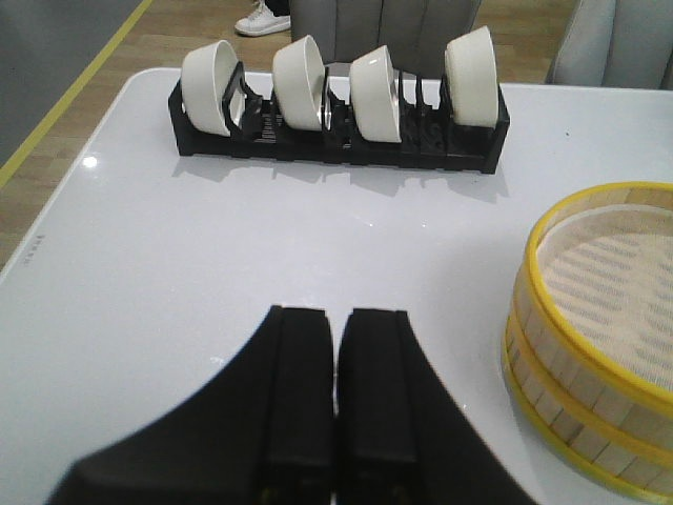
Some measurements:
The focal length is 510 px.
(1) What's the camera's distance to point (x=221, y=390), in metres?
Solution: About 0.084 m from the camera.
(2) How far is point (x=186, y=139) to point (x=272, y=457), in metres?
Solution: I get 0.619 m.
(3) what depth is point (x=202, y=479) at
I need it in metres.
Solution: Close to 0.064 m.
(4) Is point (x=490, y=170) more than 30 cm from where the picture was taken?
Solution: yes
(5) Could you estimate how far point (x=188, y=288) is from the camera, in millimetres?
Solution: Maybe 512 mm.
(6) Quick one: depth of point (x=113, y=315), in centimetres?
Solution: Its depth is about 48.7 cm.
